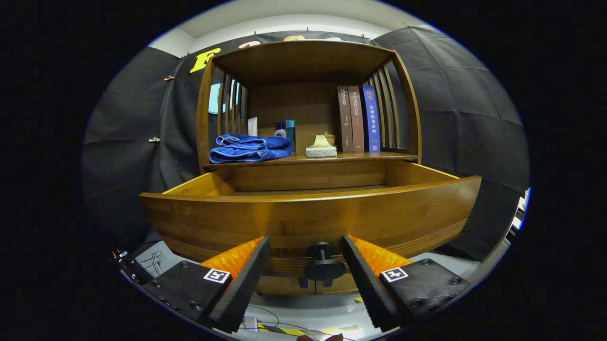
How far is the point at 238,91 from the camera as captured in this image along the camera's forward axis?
497mm

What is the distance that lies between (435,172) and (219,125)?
1.868 feet

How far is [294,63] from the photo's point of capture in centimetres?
39.5

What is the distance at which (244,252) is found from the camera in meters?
0.105

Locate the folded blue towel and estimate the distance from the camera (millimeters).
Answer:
[249, 148], 334 millimeters

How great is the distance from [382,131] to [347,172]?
0.720 feet

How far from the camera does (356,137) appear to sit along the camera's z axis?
485mm

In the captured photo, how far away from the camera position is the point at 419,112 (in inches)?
27.84

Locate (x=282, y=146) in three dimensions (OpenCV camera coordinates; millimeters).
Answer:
(-68, -97, 416)

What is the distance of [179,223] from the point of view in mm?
134

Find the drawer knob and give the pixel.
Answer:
[324,265]

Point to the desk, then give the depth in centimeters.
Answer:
(360, 157), 32.3 centimeters

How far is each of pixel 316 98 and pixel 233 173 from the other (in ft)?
1.600

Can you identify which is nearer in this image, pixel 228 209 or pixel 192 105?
pixel 228 209

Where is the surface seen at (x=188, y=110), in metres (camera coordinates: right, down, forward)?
(-0.936, -0.595, 0.832)

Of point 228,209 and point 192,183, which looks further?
point 192,183

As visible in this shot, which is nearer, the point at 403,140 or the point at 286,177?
the point at 286,177

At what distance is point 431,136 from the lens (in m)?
0.670

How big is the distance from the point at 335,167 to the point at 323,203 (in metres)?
0.317

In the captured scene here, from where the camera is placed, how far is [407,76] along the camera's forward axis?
261 millimetres
